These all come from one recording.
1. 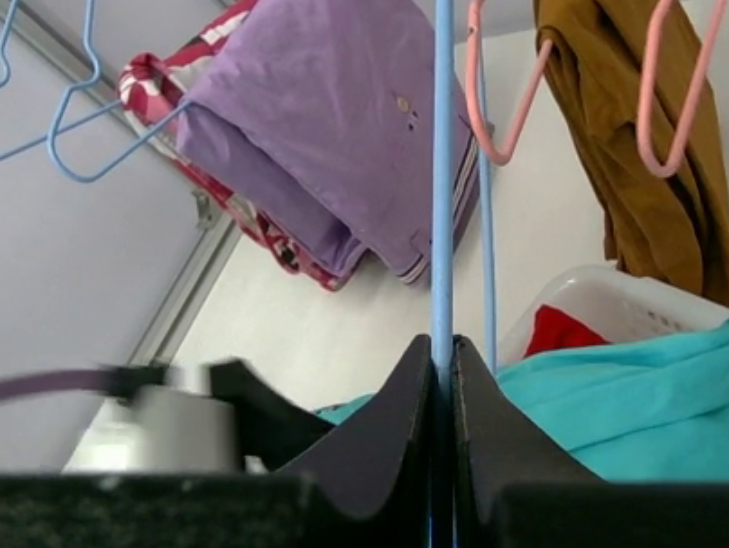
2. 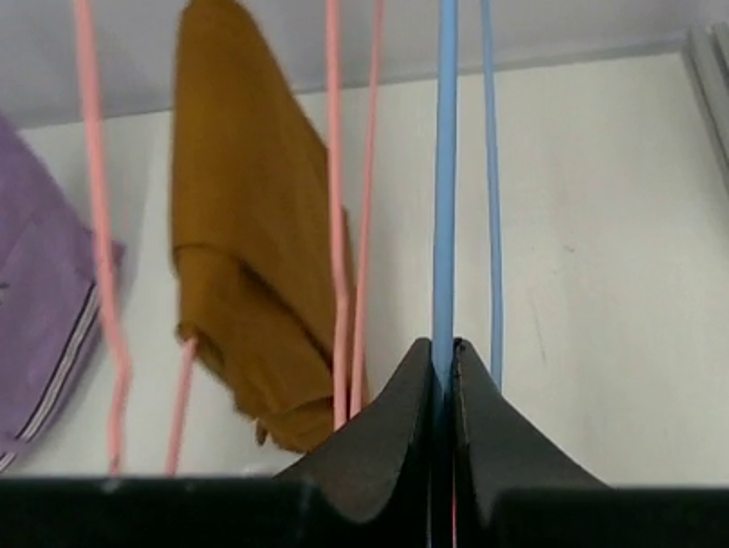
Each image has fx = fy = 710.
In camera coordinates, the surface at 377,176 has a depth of 72.5 centimetres.
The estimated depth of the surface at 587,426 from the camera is 55.8 centimetres.
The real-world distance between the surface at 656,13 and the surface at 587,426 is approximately 44.8 centimetres.
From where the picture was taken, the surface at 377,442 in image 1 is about 9.0 centimetres away.
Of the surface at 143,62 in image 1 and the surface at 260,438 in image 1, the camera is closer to the surface at 260,438 in image 1.
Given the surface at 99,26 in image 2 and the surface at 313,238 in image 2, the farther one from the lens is the surface at 99,26 in image 2.
